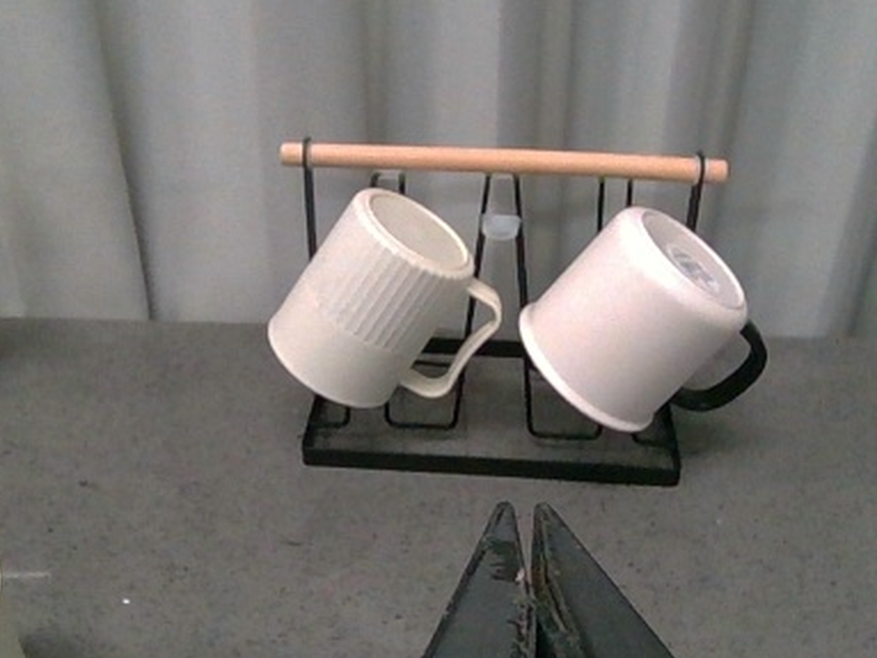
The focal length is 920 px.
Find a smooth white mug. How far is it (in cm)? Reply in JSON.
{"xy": [644, 306], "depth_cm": 44.6}
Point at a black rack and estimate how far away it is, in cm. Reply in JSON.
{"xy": [527, 432], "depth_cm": 57.0}
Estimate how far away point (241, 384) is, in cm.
62.0
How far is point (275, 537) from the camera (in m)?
0.494
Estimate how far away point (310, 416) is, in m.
0.566
